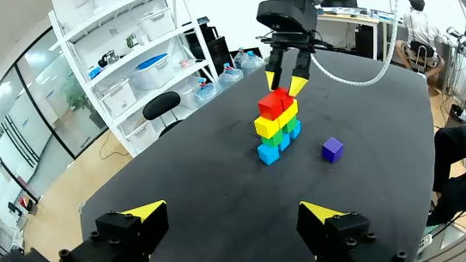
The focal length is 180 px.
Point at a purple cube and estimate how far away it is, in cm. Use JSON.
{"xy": [332, 149], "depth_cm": 29.3}
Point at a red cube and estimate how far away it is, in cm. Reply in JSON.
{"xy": [269, 104], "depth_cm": 29.4}
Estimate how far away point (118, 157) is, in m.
1.945
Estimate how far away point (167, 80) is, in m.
1.505
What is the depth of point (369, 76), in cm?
47.1
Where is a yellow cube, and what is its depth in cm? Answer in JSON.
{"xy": [266, 127], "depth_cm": 30.4}
